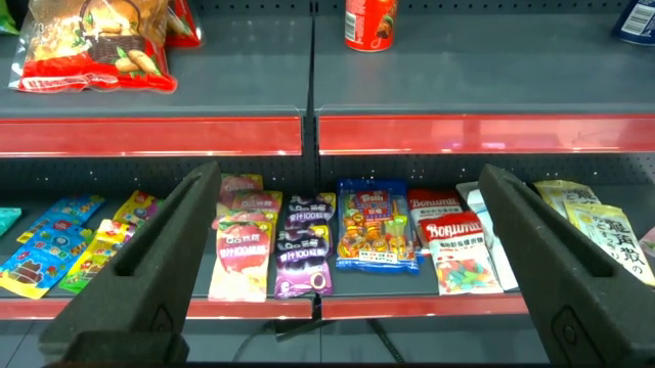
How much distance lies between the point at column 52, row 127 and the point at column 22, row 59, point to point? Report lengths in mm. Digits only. 156
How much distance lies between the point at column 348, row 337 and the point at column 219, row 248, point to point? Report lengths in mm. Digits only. 489
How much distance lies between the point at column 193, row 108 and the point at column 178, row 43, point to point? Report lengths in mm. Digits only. 185
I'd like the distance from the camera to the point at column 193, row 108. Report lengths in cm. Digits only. 33.5
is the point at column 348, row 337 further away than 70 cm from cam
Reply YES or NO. YES.
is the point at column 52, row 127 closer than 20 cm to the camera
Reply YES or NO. NO.
